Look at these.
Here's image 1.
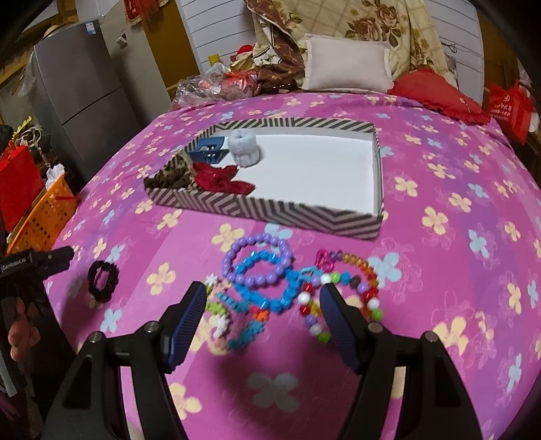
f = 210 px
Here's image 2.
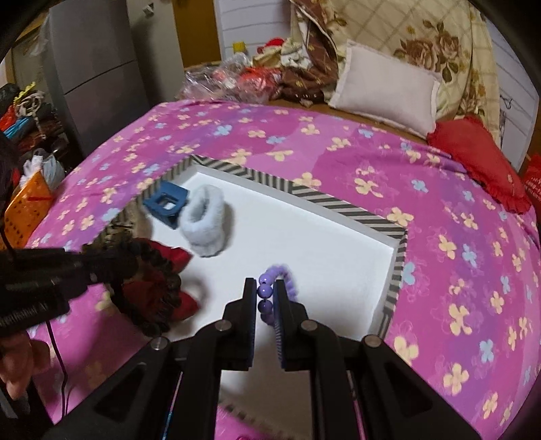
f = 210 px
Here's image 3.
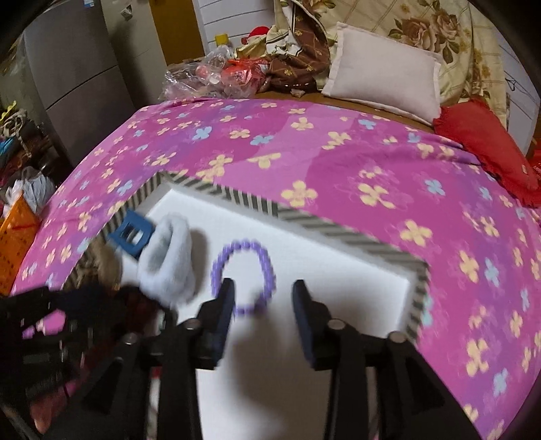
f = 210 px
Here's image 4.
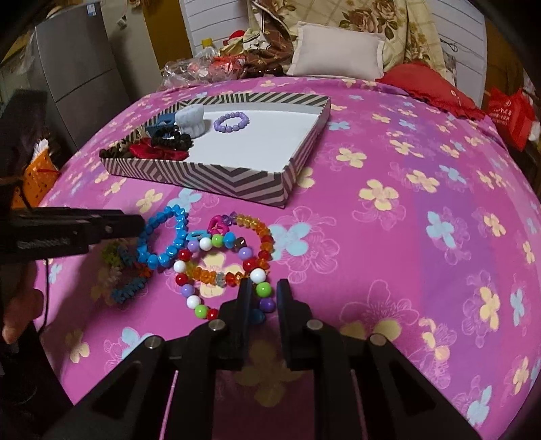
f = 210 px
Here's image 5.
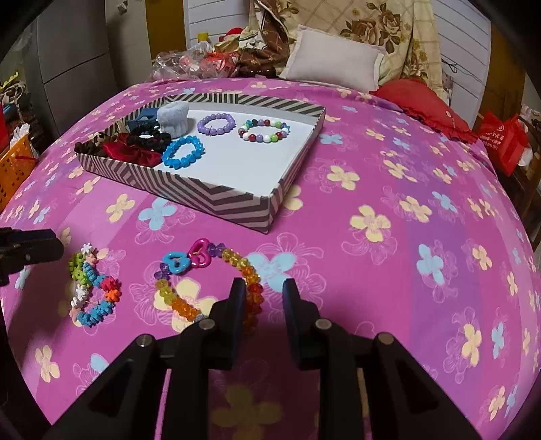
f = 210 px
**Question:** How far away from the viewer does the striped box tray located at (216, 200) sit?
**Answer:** 0.148m.

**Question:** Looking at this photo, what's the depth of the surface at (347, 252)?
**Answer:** 0.147m.

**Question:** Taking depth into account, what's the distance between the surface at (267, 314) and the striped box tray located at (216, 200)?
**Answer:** 0.087m.

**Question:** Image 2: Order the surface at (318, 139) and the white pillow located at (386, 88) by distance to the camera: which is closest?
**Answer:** The surface at (318, 139).

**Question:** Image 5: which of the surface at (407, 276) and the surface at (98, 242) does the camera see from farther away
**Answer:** The surface at (98, 242).

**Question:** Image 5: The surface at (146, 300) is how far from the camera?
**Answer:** 0.123m.

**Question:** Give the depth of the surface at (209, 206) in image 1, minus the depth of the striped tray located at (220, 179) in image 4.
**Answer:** 0.073m.

